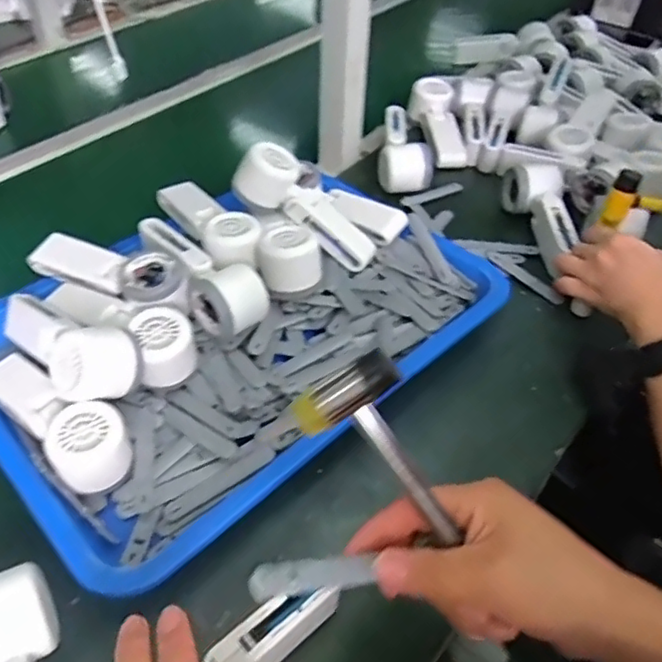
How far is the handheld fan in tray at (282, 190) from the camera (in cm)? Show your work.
Endpoints: (239, 162), (376, 248)
Actual span ≈ 16.7 cm
Apparent span = √((376 - 239)² + (248 - 162)²) = 162 px
Focal length ≈ 620 px
Depth = focal length · actual span / apparent span = 620 · 16.7 / 162 = 63.9 cm
